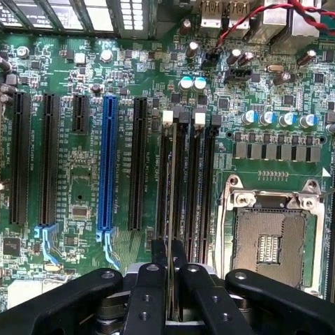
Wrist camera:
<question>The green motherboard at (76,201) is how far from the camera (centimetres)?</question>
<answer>Roughly 18.9 cm</answer>
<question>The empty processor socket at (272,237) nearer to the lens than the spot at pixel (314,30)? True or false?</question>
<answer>False</answer>
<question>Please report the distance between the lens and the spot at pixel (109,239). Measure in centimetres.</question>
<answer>Roughly 17.7 cm</answer>
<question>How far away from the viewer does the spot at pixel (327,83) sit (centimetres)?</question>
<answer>Roughly 20.3 cm</answer>
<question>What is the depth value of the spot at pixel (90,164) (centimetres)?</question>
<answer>Roughly 19.0 cm</answer>
